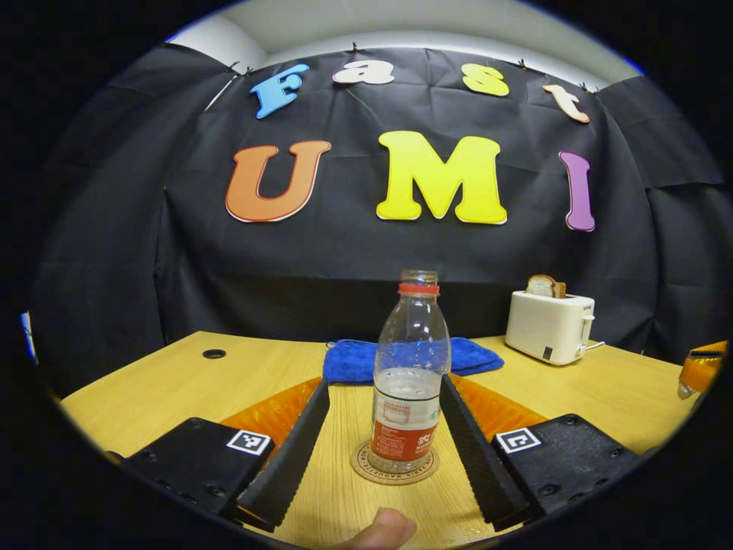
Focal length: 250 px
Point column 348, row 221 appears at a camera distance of 0.552 m.
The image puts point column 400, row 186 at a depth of 0.547 m.
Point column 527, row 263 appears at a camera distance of 0.529 m.
